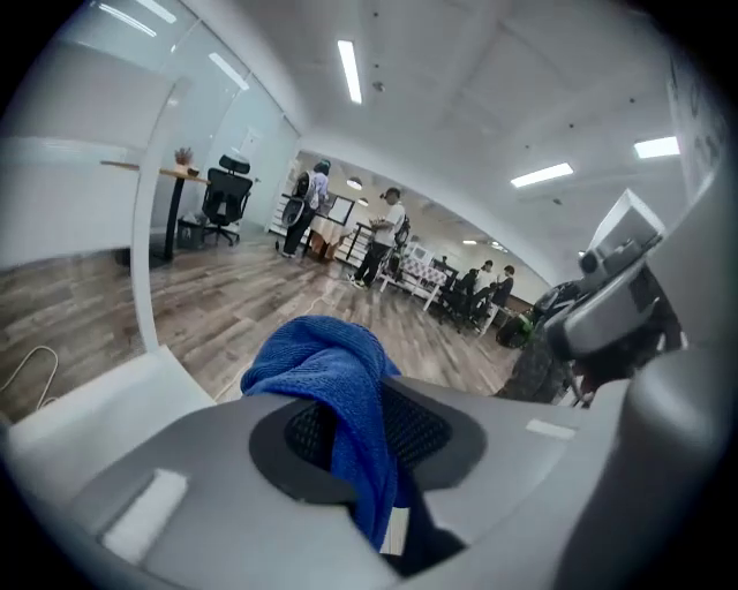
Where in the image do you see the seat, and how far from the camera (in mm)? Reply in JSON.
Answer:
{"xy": [223, 210], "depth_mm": 1643}

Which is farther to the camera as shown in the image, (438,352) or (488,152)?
(488,152)

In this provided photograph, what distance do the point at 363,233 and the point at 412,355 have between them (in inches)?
119.93

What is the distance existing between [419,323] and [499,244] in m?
2.963

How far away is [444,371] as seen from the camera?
1.436 metres

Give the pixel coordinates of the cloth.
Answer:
[329, 370]

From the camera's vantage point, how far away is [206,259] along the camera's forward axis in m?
1.391

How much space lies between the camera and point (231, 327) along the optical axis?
87.2 centimetres

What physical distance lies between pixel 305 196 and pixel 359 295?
5.475ft

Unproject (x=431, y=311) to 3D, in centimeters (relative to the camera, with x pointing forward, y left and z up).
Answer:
(335.2, -135.6, -38.8)

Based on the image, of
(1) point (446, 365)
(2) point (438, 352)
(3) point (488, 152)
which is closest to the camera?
(1) point (446, 365)

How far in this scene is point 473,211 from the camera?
3.163 meters

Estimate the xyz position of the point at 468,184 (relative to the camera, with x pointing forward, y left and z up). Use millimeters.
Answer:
(2946, -2158, 2228)

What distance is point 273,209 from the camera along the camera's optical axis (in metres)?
3.609

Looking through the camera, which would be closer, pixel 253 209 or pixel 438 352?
pixel 438 352

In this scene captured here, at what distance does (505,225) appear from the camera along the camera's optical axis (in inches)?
122.91

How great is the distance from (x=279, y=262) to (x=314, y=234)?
1.314m

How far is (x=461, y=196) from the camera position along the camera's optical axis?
10.128 ft

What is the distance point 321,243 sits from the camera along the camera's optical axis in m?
3.364
